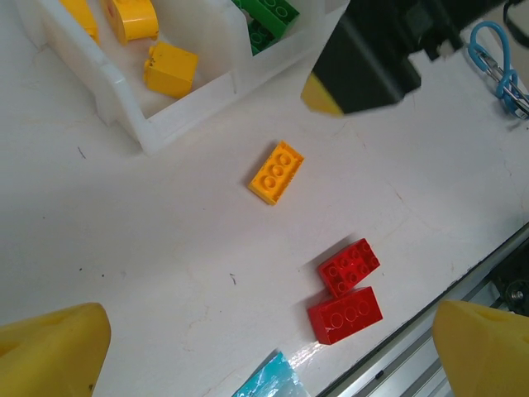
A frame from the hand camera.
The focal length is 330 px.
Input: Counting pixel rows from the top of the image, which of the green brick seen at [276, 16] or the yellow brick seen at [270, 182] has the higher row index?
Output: the yellow brick
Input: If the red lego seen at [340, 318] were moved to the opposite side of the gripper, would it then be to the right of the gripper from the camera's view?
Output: no
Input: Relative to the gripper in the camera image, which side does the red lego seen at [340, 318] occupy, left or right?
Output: right
